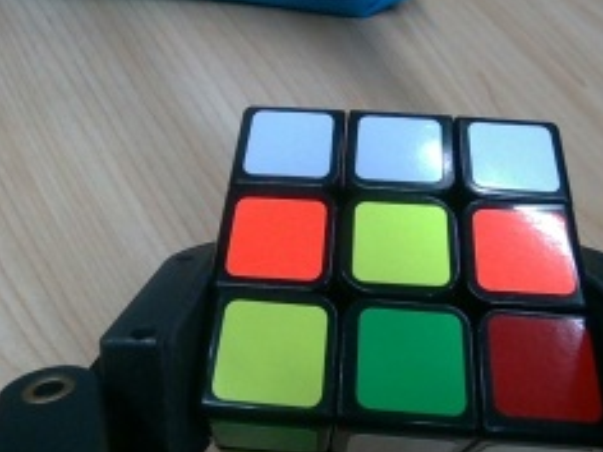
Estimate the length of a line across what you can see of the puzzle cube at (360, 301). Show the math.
Real size ≈ 4.8 cm
Edge pixels: (218, 297), (584, 308)
Apparent size = √((584 - 218)² + (308 - 297)²) = 366 px
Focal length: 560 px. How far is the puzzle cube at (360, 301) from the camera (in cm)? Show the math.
Depth = focal length · real size / apparent size = 560 · 4.8 / 366 = 7.3 cm
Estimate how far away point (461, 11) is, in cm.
28.7
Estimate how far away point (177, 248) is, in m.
0.172
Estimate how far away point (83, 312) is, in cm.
15.4
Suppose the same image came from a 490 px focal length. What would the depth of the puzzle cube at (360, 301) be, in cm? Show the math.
Depth = focal length · real size / apparent size = 490 · 4.8 / 366 = 6.4 cm
